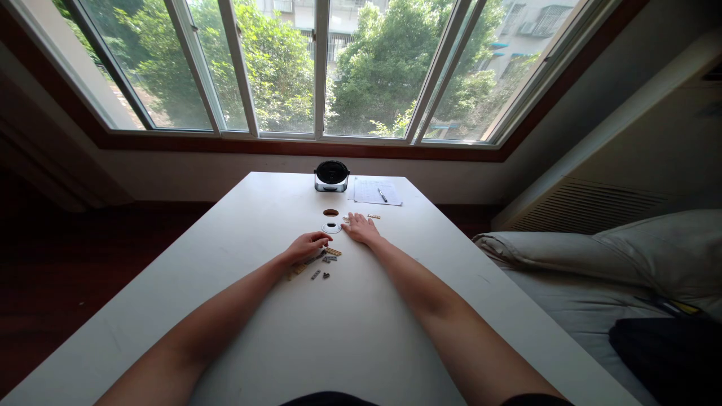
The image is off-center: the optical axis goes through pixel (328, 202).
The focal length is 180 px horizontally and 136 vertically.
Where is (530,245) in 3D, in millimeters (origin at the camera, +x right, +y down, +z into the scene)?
(1026, 292, 895)

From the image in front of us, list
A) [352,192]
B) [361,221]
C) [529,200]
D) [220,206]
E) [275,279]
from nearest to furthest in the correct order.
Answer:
1. [275,279]
2. [361,221]
3. [220,206]
4. [352,192]
5. [529,200]

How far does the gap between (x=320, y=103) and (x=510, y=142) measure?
165.4cm

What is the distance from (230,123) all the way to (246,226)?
816.5 cm

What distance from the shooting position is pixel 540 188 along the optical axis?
150.6 centimetres

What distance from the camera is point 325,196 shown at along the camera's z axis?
820 mm

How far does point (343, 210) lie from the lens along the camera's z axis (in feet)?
2.306

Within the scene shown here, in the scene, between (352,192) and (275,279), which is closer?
(275,279)

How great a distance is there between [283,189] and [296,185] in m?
0.074

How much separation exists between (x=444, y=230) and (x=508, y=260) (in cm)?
71.0

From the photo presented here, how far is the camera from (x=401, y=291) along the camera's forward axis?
356mm

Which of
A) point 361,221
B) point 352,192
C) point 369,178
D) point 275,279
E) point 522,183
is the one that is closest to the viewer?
point 275,279

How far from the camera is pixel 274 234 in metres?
0.556

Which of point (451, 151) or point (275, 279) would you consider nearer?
point (275, 279)

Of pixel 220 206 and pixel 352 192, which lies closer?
pixel 220 206

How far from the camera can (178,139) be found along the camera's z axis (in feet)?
4.376

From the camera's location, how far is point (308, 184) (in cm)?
94.9

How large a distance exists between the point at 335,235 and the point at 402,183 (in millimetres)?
630

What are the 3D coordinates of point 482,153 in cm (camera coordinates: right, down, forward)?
(135.9, -57.4, 156.7)

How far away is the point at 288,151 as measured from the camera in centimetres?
159.7

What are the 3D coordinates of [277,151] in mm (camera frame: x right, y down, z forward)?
(-461, -583, 1548)

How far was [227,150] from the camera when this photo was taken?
1415 millimetres

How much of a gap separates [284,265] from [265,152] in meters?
1.456
